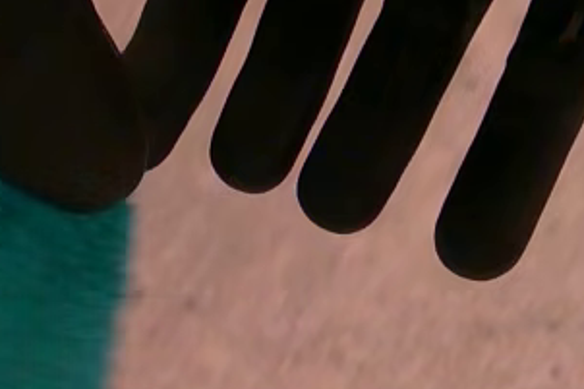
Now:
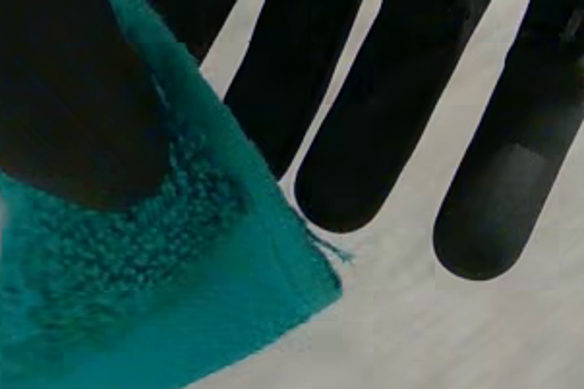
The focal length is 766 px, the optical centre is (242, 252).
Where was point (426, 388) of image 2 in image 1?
out of view
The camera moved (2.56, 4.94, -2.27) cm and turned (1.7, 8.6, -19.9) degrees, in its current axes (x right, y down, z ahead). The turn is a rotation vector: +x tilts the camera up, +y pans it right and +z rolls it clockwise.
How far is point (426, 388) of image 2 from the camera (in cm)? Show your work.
Match in image 1: out of view, so can't triangulate
Depth by eye ≈ 49.6 cm
